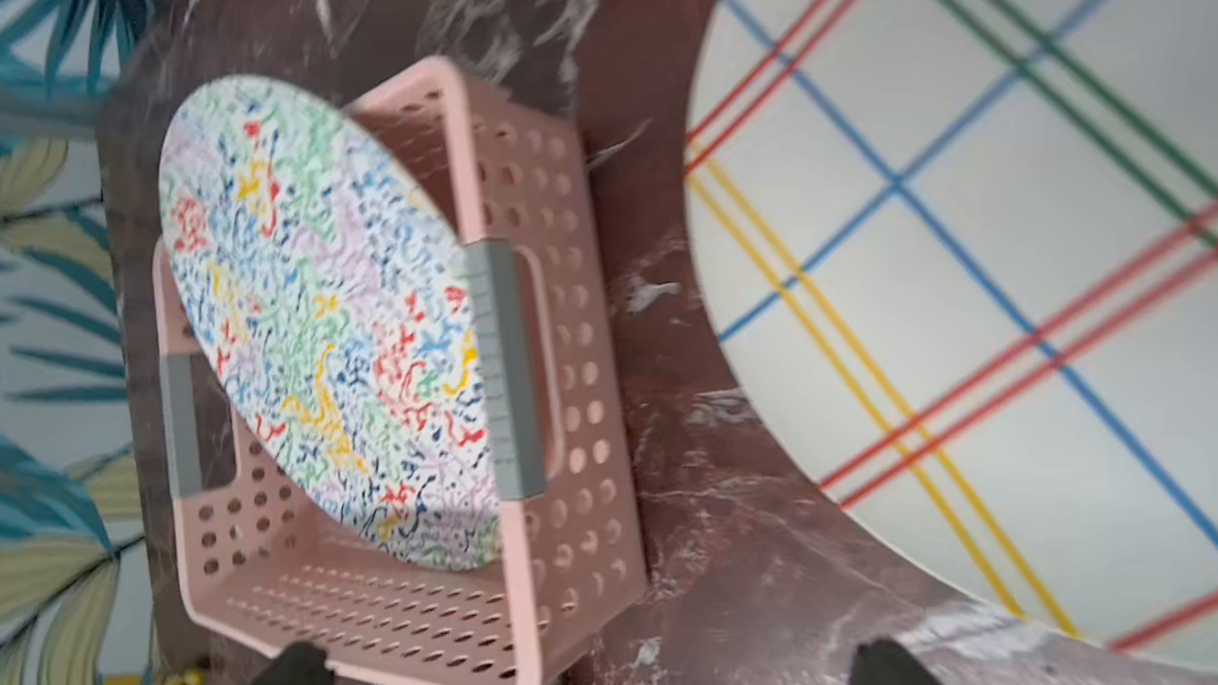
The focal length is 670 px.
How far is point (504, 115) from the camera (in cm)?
25.3
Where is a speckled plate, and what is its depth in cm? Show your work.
Pixel: (318, 261)
Endpoints: (223, 79), (467, 567)
Span in pixels = √((467 - 223)² + (567 - 79)²) = 546 px
True span ≈ 25.0 cm
Depth = focal length × true span / span in pixels = 670 × 25.0 / 546 = 30.7 cm
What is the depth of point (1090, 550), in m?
0.18
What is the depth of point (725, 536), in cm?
26.0
